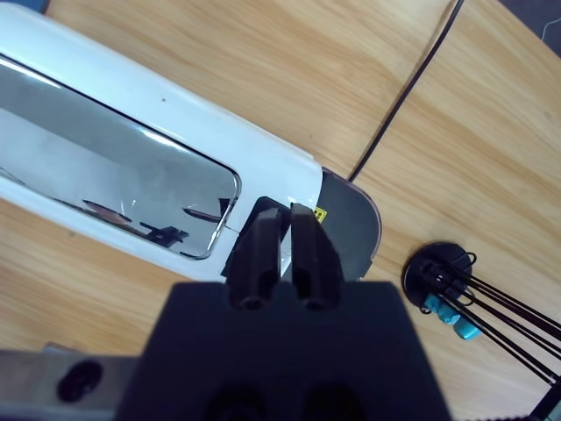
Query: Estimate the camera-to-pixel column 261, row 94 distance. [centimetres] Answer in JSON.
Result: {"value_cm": 31.7}
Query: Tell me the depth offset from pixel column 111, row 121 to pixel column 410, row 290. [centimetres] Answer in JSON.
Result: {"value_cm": 28.2}
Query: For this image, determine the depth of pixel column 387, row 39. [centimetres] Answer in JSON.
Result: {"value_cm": 31.7}
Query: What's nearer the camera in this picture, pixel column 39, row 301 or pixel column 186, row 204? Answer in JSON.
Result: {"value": "pixel column 186, row 204"}
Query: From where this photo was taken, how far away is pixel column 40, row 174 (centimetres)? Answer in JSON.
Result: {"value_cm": 11.4}
